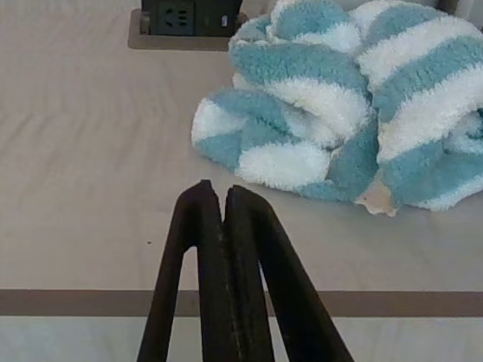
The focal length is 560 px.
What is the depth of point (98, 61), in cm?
56.2
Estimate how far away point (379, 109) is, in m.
0.35
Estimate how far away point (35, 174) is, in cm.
40.1
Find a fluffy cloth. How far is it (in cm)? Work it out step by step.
Position in the image: (374, 114)
Edge pixels: (346, 201), (394, 1)
Apparent size = sqrt((394 - 346)**2 + (201 - 1)**2) = 206 px
Physical size ~ 13.6 cm
Depth = focal length * physical size / apparent size = 560 * 13.6 / 206 = 37.0 cm
